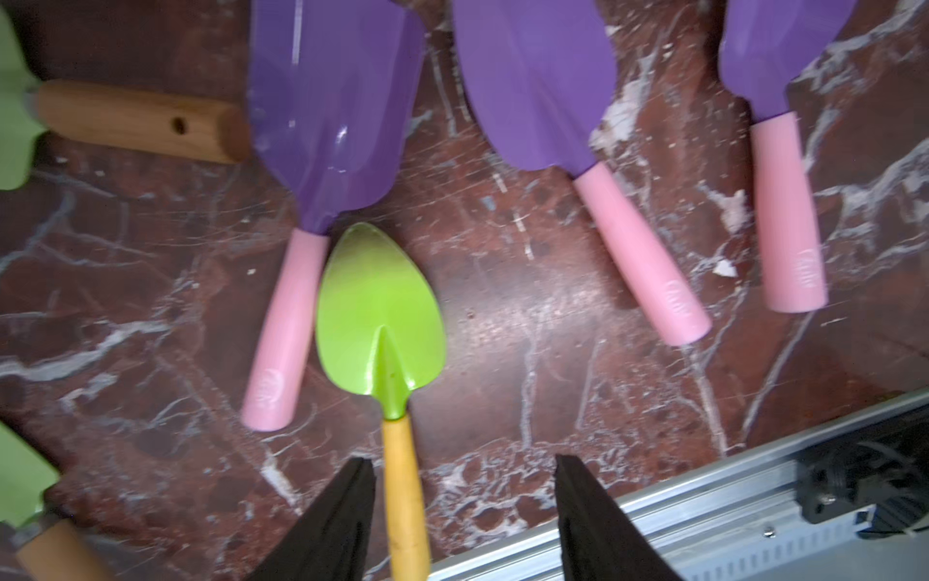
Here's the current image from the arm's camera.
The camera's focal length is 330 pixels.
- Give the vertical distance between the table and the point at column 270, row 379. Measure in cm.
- Around 2.8 cm.
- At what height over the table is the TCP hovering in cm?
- Around 10.8 cm.
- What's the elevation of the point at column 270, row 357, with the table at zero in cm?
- Around 2.5 cm.
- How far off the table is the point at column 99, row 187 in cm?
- Around 0.0 cm.
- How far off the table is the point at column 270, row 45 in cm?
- Around 2.0 cm.
